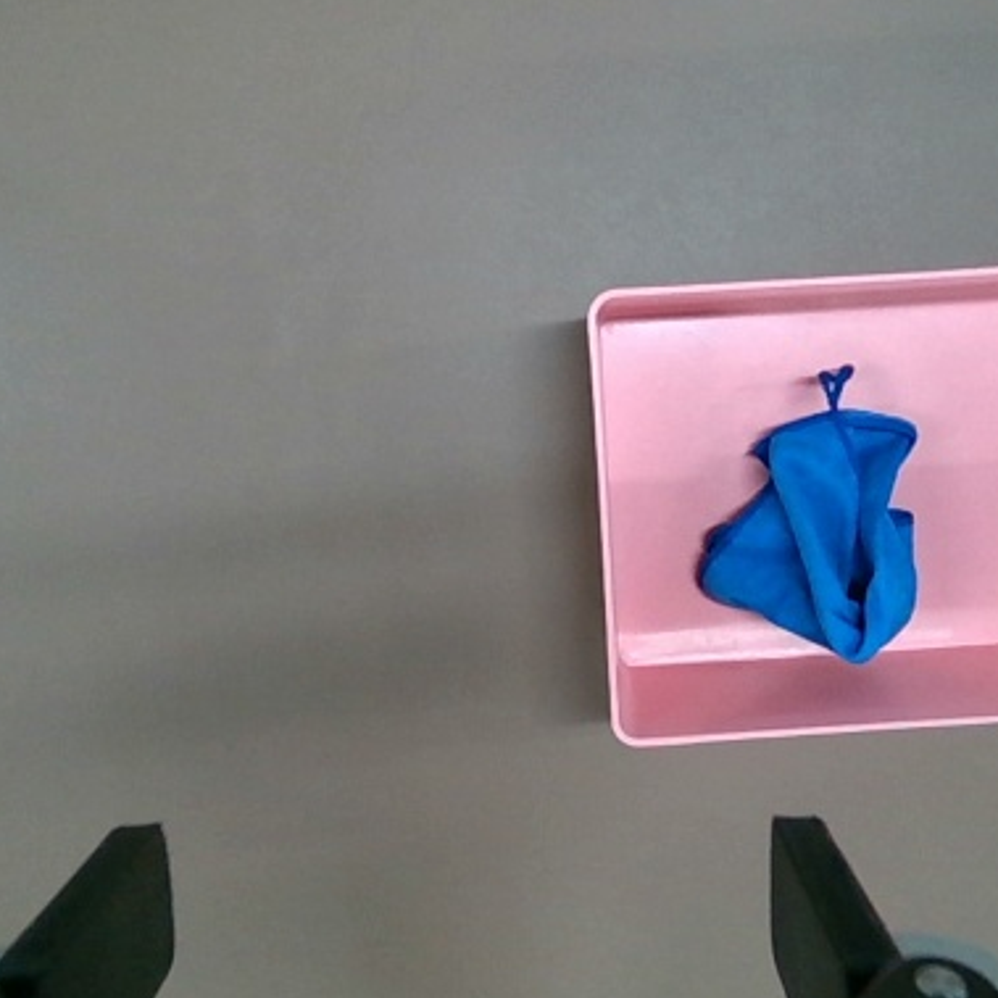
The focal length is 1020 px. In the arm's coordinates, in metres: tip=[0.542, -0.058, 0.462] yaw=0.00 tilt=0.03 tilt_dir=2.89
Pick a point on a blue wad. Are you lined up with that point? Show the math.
Blue wad: pixel (822, 543)
Where the gripper would land: (535, 483)
Offset right in the image ~ 0.161 m
Offset up in the image ~ -0.029 m
Image right, in the arm's axes = (cos(yaw), sin(yaw)) = (cos(0.00), sin(0.00)) = (1.000, 0.000)
Image up, in the arm's axes = (-sin(yaw), cos(yaw)) = (0.000, 1.000)
Move = offset right * image right + offset up * image up = 0.161 * (1.000, 0.000) + (-0.029) * (0.000, 1.000) = (0.161, -0.029) m
Goal = tip + move = (0.542, -0.058) + (0.161, -0.029) = (0.703, -0.087) m
Length of the move = sqrt(0.161**2 + (-0.029)**2) = 0.164 m
Lined up (within 0.02 m)? 0.164 >= 0.02, so no
